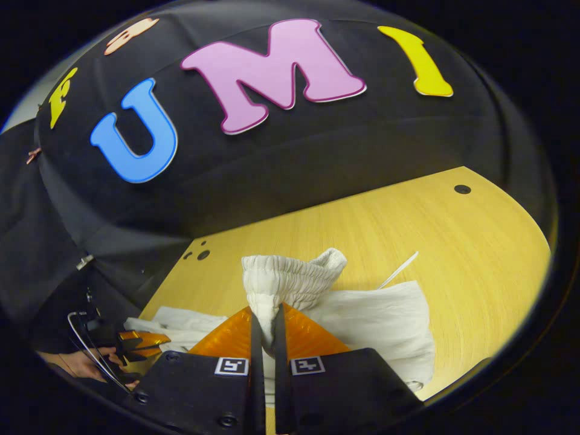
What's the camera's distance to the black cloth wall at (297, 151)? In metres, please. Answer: 0.468 metres
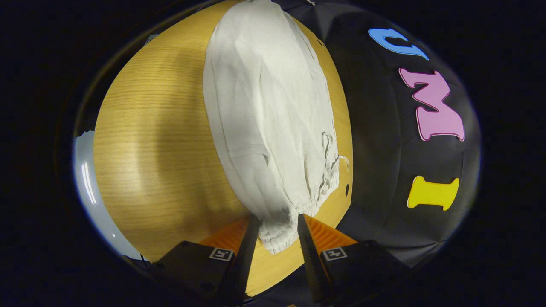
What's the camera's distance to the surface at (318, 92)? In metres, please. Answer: 0.274 metres
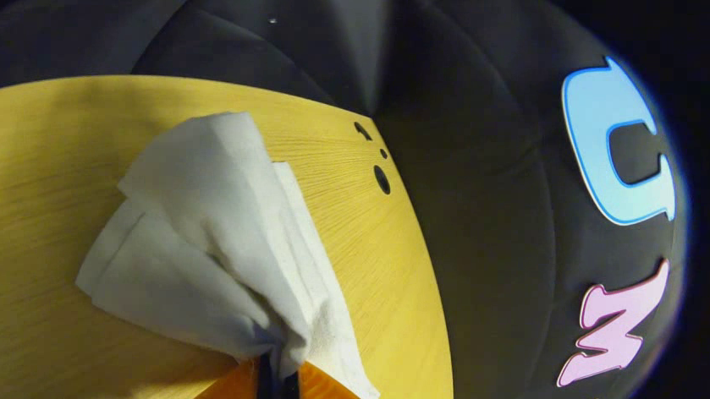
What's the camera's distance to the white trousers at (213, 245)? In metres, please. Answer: 0.105 metres
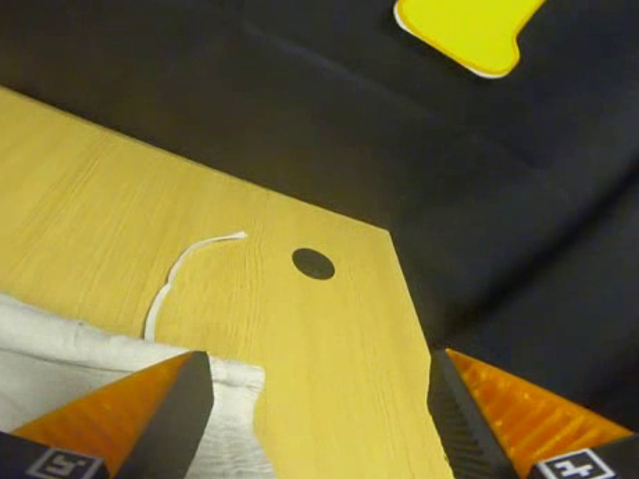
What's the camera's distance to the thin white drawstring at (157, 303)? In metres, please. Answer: 0.362 metres
